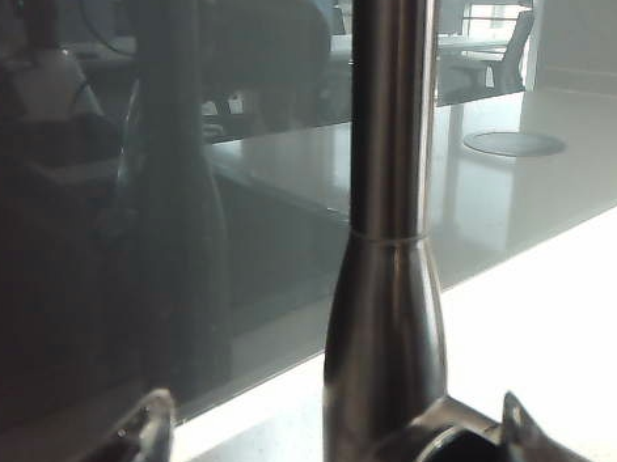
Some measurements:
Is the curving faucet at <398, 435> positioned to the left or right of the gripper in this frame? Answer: Going by the photo, right.
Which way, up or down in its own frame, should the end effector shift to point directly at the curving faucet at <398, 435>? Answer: The gripper should go down.
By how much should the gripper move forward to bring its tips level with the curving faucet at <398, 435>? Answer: 5.6cm more.
